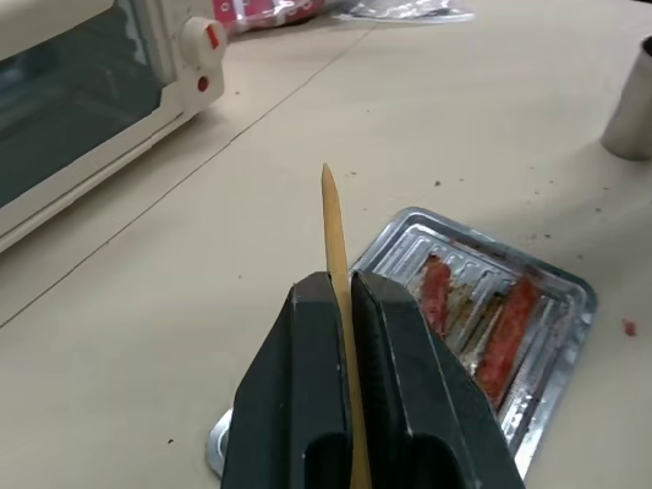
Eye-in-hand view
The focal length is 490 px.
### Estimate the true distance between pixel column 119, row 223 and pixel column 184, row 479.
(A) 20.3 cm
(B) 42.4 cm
A

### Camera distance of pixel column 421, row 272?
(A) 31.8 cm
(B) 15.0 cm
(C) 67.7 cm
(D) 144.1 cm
A

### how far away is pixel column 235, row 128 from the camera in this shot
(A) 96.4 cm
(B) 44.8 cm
B

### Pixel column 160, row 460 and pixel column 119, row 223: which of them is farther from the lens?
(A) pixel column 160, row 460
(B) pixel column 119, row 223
B

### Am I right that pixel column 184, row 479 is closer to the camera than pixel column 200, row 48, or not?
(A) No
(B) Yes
B

